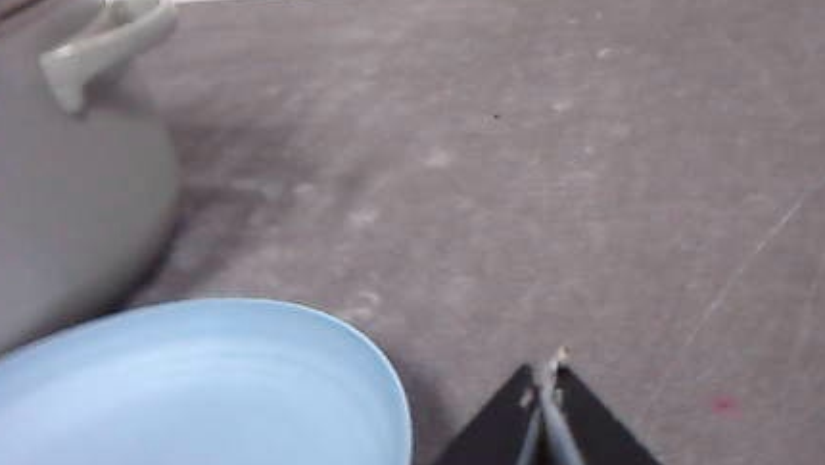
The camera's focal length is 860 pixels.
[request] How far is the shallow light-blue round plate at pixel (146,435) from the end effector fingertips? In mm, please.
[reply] 240
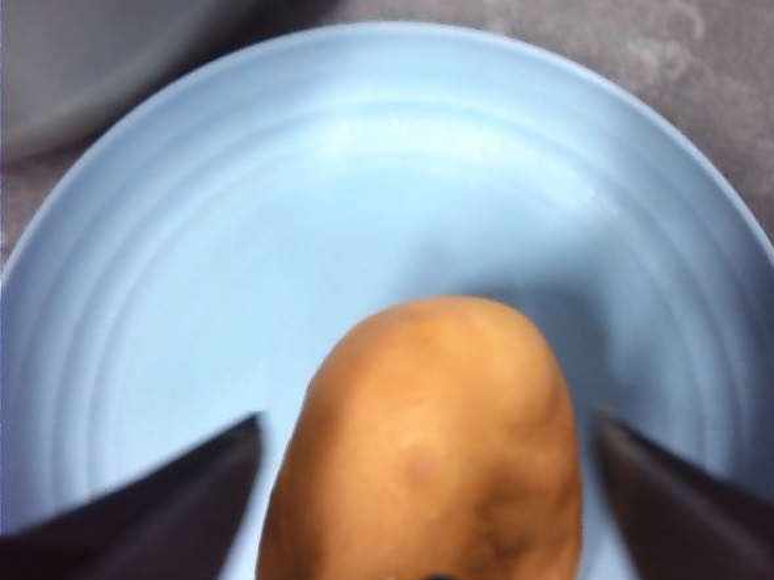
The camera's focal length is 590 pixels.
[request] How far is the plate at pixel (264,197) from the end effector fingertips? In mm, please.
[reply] 83
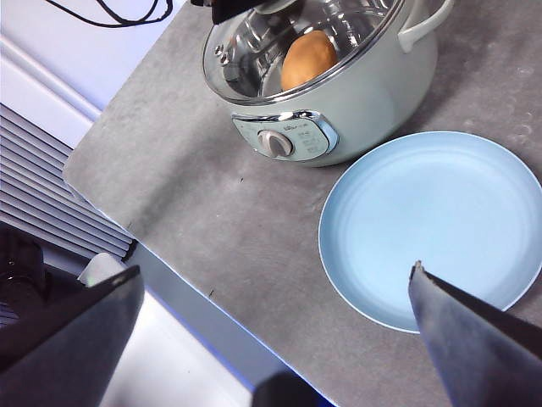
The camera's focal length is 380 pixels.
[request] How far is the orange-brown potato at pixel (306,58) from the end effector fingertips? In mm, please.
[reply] 334
